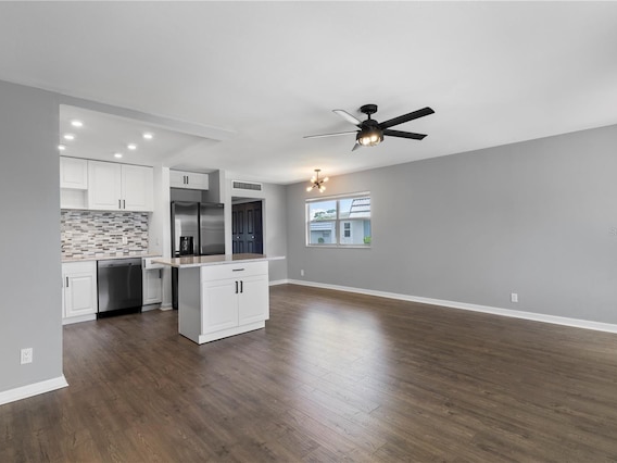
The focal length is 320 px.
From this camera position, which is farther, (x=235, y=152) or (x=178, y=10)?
(x=235, y=152)

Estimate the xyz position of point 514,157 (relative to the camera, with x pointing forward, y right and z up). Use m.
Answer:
(4.66, 2.95, 1.07)

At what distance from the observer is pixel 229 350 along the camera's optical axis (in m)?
3.44

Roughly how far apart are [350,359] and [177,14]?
307 centimetres

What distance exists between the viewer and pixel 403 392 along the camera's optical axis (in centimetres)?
251

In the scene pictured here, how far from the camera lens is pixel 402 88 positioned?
9.24 ft

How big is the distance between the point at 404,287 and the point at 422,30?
15.2 ft

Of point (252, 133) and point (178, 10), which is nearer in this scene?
point (178, 10)

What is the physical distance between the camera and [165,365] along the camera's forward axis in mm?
3036

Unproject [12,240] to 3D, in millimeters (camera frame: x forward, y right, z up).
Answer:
(2467, -2338, -72)

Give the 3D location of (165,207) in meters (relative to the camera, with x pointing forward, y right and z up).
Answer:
(5.31, -2.40, 0.41)

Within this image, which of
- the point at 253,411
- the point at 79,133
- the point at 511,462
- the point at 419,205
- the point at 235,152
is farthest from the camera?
the point at 419,205

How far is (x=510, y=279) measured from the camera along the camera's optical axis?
4730 mm

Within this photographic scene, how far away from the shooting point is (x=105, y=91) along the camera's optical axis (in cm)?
273

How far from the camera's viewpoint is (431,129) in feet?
13.1

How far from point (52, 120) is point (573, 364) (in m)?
5.13

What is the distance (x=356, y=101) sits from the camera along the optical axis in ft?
10.0

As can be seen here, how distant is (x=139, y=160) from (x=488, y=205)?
18.1ft

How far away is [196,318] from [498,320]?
4.05m

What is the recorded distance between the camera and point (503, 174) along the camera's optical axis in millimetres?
4779

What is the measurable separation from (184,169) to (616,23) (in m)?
5.73

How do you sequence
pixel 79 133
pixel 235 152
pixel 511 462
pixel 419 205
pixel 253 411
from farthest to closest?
pixel 419 205 → pixel 235 152 → pixel 79 133 → pixel 253 411 → pixel 511 462

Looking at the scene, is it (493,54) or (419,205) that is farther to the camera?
(419,205)
